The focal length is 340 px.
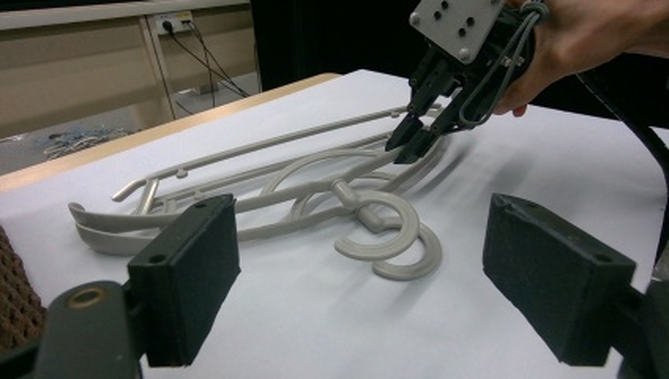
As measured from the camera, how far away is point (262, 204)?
11.07 inches

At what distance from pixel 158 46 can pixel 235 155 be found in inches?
54.58

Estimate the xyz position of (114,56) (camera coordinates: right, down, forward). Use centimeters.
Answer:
(-88.8, -53.8, 137.0)

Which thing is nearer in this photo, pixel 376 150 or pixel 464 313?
pixel 464 313

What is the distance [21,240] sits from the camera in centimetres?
28.5

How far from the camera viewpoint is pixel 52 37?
121.7 centimetres

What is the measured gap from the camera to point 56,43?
4.034 feet

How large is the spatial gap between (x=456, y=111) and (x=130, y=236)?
274 millimetres

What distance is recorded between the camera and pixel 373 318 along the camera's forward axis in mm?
220

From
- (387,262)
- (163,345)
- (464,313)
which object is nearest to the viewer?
(163,345)

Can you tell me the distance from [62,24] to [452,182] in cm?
152.2

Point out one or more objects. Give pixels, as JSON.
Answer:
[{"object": "hanger", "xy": [316, 185]}, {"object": "hooks", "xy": [390, 243]}]

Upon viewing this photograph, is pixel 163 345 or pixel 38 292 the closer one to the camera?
pixel 163 345

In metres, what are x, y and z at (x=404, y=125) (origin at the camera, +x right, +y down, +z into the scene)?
(0.063, -0.057, 0.306)

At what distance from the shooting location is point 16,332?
196mm

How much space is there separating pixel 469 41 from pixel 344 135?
23.4 cm

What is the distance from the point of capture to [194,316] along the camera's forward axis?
72 mm

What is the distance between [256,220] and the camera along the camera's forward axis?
0.305m
